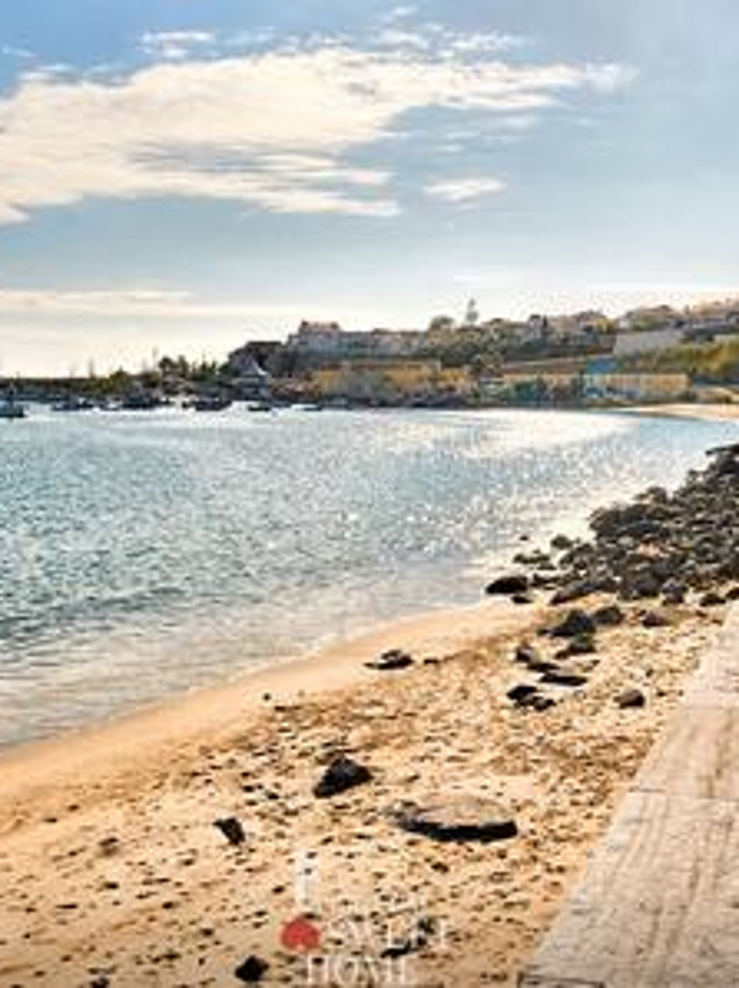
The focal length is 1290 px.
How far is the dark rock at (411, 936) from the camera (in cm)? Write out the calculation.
Opposite edges: (386, 957), (434, 916)
Physical size ≈ 32.2 cm
Size in the image = √((434 − 386)² + (957 − 916)²) = 63 px
Distance = focal length × physical size ÷ size in the image = 1290 × 32.2 ÷ 63 = 659.3 cm
